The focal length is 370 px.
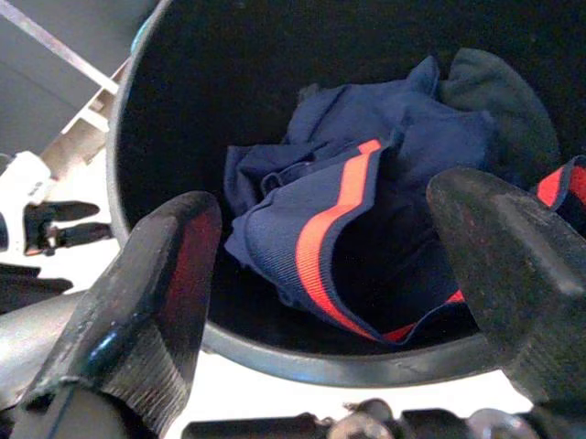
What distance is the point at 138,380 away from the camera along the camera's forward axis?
0.193 ft

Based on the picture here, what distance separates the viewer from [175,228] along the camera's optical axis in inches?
2.84

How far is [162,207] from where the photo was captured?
0.085 meters

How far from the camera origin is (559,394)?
0.204 feet

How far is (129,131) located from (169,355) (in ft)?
0.764

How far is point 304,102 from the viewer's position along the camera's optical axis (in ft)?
1.237

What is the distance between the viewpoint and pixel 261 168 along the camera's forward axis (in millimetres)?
361

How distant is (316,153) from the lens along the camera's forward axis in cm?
36.6

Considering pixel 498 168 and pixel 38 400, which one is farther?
pixel 498 168

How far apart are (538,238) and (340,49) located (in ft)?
1.062

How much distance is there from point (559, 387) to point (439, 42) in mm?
341

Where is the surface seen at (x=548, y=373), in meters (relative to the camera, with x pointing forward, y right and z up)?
(0.064, 0.044, -0.028)

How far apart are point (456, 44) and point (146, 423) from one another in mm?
370

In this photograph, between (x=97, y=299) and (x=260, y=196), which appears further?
(x=260, y=196)

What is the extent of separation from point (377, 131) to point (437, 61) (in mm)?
89

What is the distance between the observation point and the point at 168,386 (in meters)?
0.064

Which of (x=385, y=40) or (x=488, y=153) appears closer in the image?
(x=488, y=153)

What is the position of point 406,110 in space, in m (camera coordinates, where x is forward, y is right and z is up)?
(0.329, 0.100, 0.093)

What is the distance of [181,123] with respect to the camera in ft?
0.987

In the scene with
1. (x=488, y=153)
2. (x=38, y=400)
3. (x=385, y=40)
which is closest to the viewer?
(x=38, y=400)

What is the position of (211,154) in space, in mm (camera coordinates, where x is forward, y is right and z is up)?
(335, -75, 55)

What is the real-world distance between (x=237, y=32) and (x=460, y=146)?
0.642ft

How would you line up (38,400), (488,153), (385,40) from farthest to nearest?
(385,40), (488,153), (38,400)
